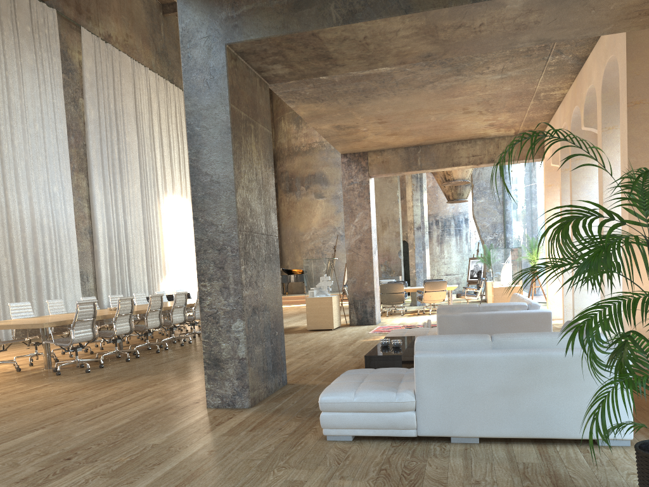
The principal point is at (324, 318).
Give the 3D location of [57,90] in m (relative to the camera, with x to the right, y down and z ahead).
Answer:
(-7.17, -6.11, 14.95)

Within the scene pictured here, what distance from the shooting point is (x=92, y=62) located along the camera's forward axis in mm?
16399

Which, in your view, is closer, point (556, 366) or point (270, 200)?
point (556, 366)

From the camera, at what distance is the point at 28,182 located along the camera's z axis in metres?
13.8

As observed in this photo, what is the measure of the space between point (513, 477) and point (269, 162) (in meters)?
4.13

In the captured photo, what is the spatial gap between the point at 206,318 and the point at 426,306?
1157 centimetres

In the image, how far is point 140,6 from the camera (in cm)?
1932

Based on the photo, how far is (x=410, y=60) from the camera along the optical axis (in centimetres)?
552

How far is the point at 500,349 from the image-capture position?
12.3 feet

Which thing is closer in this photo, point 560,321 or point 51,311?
point 51,311

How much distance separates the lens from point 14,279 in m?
13.3

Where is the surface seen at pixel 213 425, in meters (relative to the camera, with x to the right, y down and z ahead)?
(-0.92, 0.88, 4.61)

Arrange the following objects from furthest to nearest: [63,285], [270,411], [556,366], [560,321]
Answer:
[63,285] > [560,321] > [270,411] > [556,366]

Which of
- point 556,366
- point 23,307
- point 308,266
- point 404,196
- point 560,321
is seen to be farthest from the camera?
point 308,266

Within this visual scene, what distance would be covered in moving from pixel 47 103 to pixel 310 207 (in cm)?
1364

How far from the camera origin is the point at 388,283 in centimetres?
1449

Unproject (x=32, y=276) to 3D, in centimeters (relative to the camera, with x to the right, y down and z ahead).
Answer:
(-728, -106, 1388)

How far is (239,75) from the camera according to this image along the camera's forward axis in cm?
520

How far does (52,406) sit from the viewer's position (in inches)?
225

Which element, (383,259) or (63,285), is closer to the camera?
(63,285)

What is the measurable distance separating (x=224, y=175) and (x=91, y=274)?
41.7 ft

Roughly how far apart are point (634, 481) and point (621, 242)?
128 cm

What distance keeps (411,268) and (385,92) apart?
10435 millimetres
